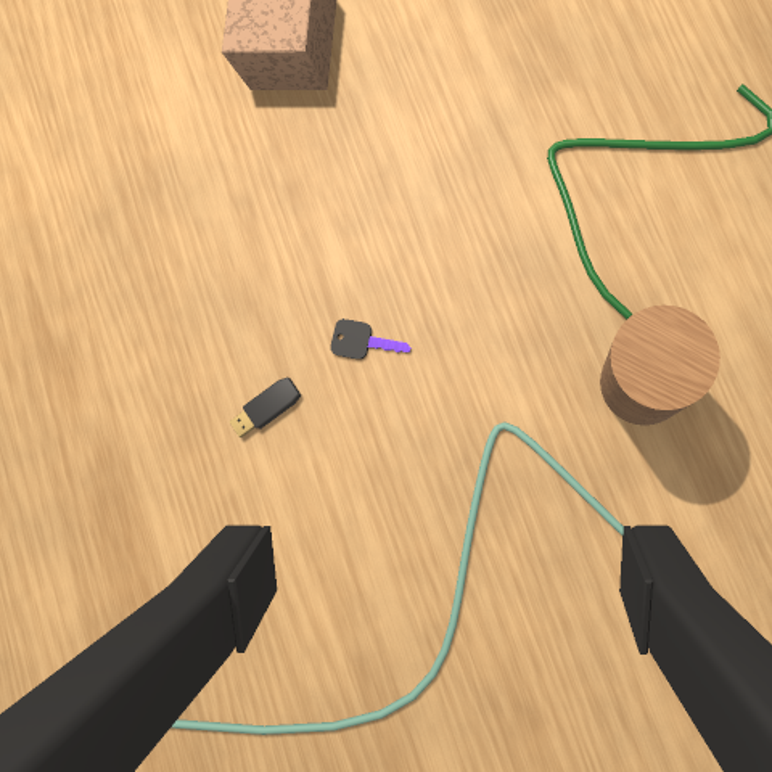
In the gripper's forward direction, the gap from the tips to the box seen at (280, 42) measures 317mm.
Straight-line range from the fingertips to the key: 283mm.
The TCP, moving up or down in the tool frame to center on the box seen at (280, 42), needs to go 164mm up.
The arm's lateral step to align the jaws with the plug is 128mm left.
The forward distance from the fingertips along the tool axis to the cylinder is 176mm.
The remaining forward travel before the fingers are even with the plug is 257mm.
